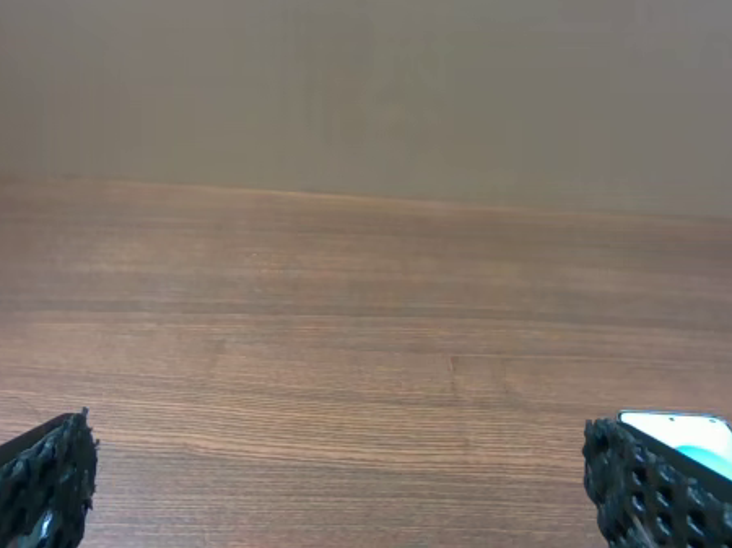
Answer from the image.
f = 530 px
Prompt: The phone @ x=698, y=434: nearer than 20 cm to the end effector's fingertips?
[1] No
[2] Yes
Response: [1]

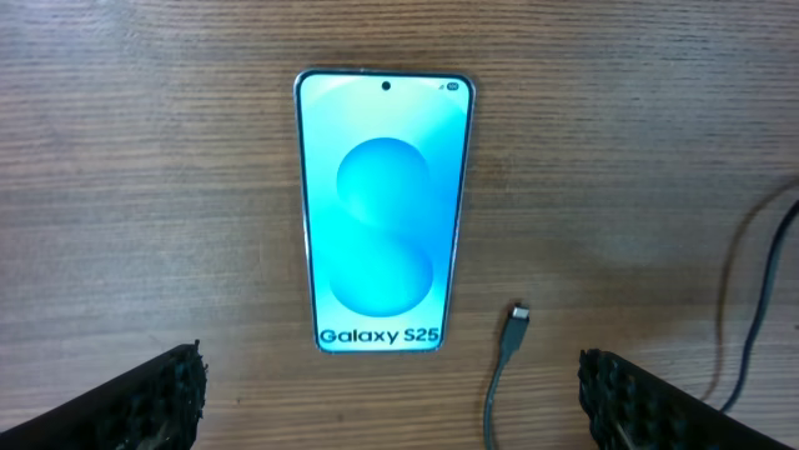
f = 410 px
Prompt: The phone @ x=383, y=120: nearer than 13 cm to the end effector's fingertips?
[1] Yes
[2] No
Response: [1]

